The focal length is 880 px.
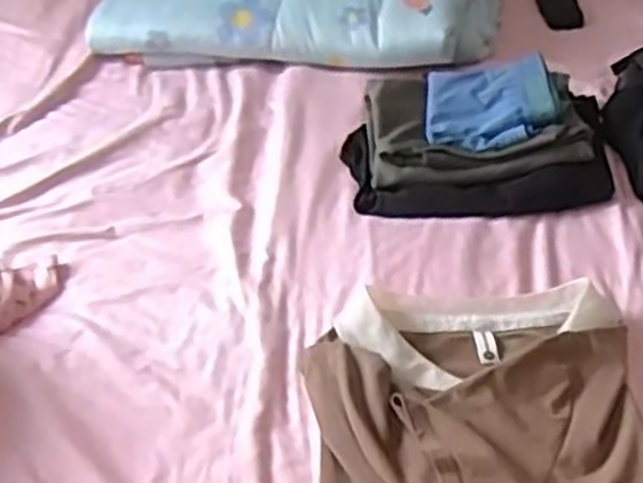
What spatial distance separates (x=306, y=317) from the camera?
832mm

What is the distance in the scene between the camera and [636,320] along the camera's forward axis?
801 mm

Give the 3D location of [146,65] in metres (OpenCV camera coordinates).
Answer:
(-0.237, -0.236, 1.286)

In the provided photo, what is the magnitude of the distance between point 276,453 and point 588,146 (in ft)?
1.550

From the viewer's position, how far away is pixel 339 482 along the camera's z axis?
2.235 ft

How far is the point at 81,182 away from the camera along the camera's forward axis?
41.41 inches

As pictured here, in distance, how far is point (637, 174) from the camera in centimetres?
95.1

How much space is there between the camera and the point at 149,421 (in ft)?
2.486

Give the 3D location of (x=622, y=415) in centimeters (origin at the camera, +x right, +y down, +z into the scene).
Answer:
(25.0, 14.4, 69.8)

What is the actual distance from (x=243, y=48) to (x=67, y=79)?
0.809ft

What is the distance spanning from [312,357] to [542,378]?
0.660 ft

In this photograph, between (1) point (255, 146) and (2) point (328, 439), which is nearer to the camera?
(2) point (328, 439)

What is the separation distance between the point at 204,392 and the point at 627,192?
0.508m

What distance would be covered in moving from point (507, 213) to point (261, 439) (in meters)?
0.382

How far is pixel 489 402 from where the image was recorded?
0.709 meters

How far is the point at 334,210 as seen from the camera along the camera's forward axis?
94.5 cm

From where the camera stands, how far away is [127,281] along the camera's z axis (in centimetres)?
91.6

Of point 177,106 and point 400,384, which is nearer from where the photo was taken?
point 400,384

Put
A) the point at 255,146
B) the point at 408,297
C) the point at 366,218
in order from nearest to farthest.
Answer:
the point at 408,297 < the point at 366,218 < the point at 255,146

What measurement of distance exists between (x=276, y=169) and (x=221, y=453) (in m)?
0.387

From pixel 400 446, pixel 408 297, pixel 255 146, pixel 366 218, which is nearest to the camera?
pixel 400 446

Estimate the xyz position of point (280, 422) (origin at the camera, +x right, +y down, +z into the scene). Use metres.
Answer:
(-0.035, 0.154, 0.742)
